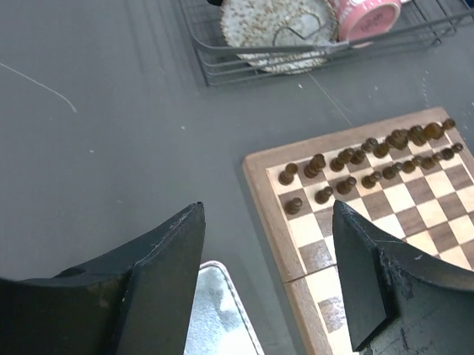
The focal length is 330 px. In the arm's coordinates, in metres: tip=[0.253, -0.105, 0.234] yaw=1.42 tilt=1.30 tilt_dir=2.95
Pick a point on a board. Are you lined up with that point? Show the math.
Board: pixel (444, 210)
Going straight down, the gripper lands at: (234, 272)
Gap right in the image ≈ 0.244 m
Gap up in the image ≈ 0.073 m
Image right, in the arm's axes = (cos(yaw), sin(yaw)) = (cos(1.42), sin(1.42)) = (0.150, 0.989)
Image up, in the arm's axes = (-sin(yaw), cos(yaw)) = (-0.989, 0.150)
Move = gap right * image right + gap up * image up = 0.244 * (0.150, 0.989) + 0.073 * (-0.989, 0.150) = (-0.036, 0.252) m
Target = tip + move = (0.253, -0.105) + (-0.036, 0.252) = (0.217, 0.147) m
Length of the move = sqrt((-0.036)^2 + 0.252^2) = 0.255 m
Lined up (within 0.02 m)? 0.255 >= 0.02, so no
